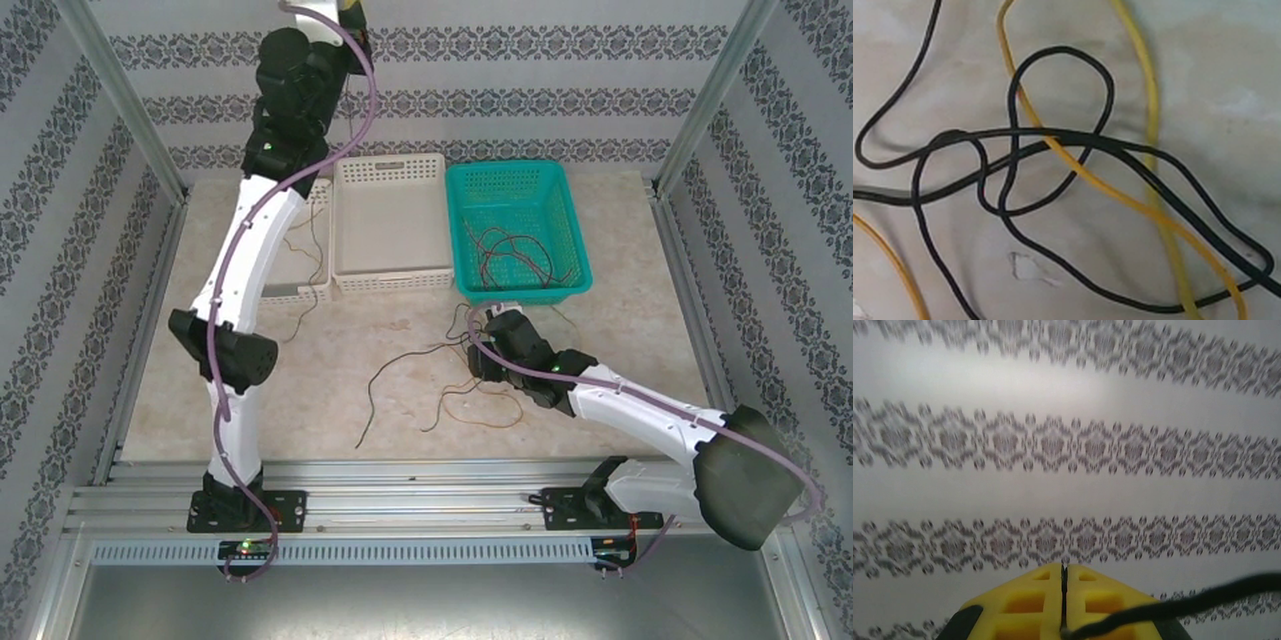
Estimate depth: pixel (931,157). No need to be exact. Answer in a sentence.
Answer: That's 19cm.
Pixel (1074,302) and pixel (1064,27): how much farther off is the second one? No need to be exact. Tell me briefly.
Answer: Close to 3cm.
Need to know the nearer one: pixel (951,8) or pixel (1226,294). Tell me briefly.
Answer: Pixel (1226,294).
Could you work out the distance between pixel (951,8) and pixel (1226,294)? No need to be exact. Answer in a sentence.
Answer: They're about 12cm apart.
What's the camera's distance to pixel (1099,184)? No need to be exact. Tell me briefly.
Answer: Close to 18cm.
camera to pixel (983,245) distance pls
No need to be exact. Answer in a sentence.
Answer: I'd estimate 18cm.
